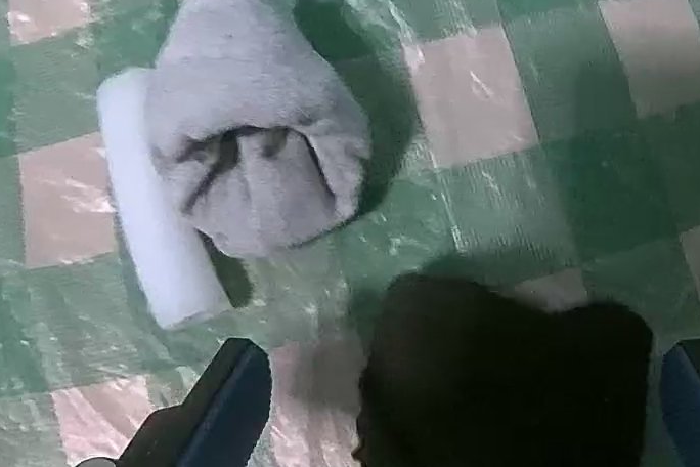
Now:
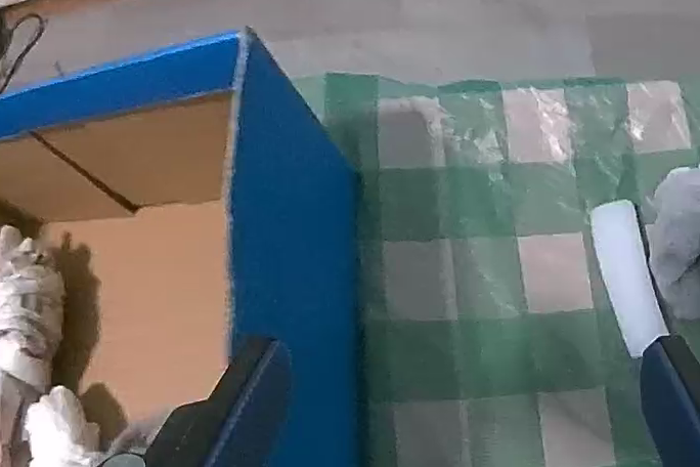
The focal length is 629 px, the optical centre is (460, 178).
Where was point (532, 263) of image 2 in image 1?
[35, 192]
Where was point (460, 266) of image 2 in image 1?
out of view
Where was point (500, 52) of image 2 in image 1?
out of view
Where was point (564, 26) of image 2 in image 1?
out of view
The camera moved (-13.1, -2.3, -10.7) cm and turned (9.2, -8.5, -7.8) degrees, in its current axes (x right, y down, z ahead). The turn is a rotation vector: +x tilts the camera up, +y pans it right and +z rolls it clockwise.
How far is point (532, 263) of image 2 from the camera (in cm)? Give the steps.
Match in image 1: (35, 192)
Lens distortion: too large to triangulate
Depth ~ 27.0 cm
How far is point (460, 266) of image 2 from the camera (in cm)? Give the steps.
Match in image 1: out of view, so can't triangulate
Depth ~ 26.7 cm
